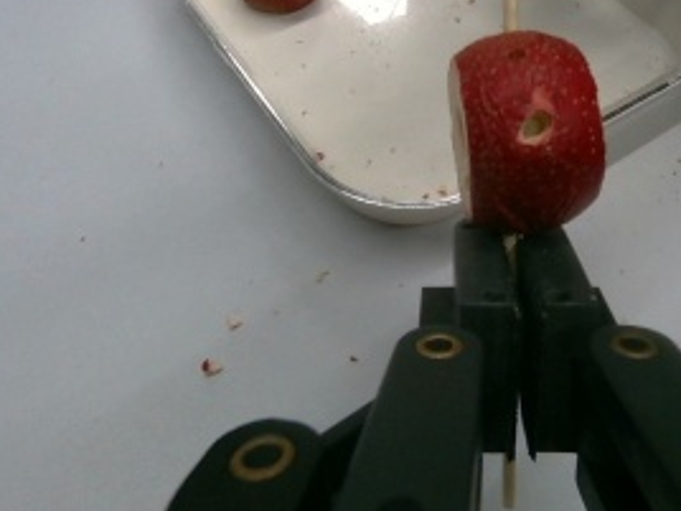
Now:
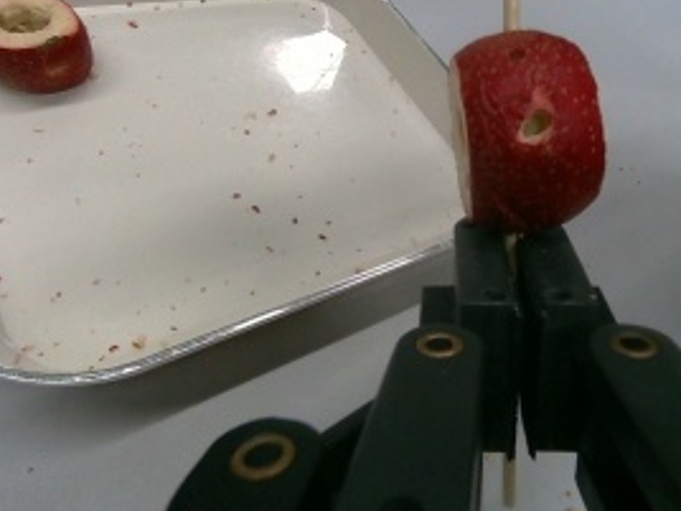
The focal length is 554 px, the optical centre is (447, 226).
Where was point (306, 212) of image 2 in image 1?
hidden
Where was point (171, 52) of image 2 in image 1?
out of view
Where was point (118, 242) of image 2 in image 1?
[395, 120]
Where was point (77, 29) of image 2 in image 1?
out of view
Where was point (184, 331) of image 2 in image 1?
hidden
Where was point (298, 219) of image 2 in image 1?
hidden
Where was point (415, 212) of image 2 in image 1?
[619, 71]
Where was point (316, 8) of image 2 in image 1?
out of view
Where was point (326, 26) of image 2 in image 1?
out of view
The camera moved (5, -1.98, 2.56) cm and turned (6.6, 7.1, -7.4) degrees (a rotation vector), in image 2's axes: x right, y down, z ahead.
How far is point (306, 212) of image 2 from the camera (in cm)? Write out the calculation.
Same point in image 1: hidden, so can't triangulate
Depth by eye ≈ 16.1 cm
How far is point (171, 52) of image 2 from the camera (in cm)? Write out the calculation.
Same point in image 1: out of view, so can't triangulate
Depth by eye ≈ 18.5 cm
